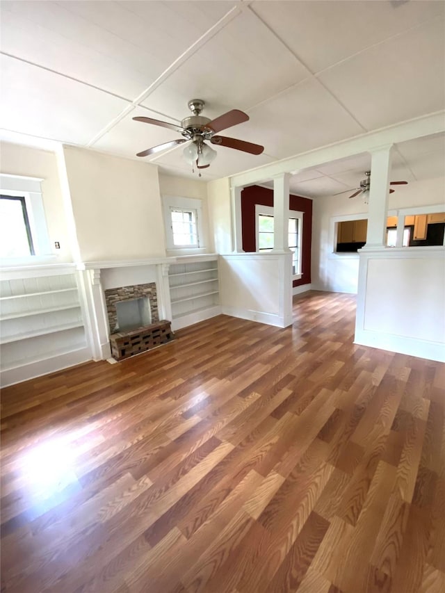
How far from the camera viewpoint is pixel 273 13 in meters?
1.36

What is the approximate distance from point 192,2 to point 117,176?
243 centimetres

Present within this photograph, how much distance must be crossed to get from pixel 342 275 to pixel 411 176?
2645mm

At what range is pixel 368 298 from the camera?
3.22 m

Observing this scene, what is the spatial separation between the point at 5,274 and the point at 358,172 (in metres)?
5.47

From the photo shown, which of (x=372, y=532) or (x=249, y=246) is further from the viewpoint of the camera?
(x=249, y=246)

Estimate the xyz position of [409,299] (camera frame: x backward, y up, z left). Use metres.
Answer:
(-2.93, -0.04, -2.26)

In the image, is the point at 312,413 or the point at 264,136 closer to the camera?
the point at 312,413

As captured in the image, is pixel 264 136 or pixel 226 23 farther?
pixel 264 136

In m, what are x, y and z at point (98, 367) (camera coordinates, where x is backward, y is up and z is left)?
(-3.11, -0.91, 1.60)

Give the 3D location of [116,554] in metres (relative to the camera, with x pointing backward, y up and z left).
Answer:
(-1.17, -1.25, 0.52)

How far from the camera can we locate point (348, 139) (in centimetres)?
302

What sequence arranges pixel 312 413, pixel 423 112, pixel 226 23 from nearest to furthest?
pixel 226 23, pixel 312 413, pixel 423 112

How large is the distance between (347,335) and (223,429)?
263cm

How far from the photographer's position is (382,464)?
5.18 feet

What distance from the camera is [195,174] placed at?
14.0ft

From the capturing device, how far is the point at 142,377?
110 inches

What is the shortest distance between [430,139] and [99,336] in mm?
4763

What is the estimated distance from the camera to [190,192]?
4.55 m

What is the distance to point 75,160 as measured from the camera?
2.96m

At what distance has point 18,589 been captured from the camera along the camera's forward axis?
3.49 feet

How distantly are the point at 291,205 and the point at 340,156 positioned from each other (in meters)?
3.02

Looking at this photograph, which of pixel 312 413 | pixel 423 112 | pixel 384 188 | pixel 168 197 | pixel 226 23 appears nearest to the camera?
pixel 226 23
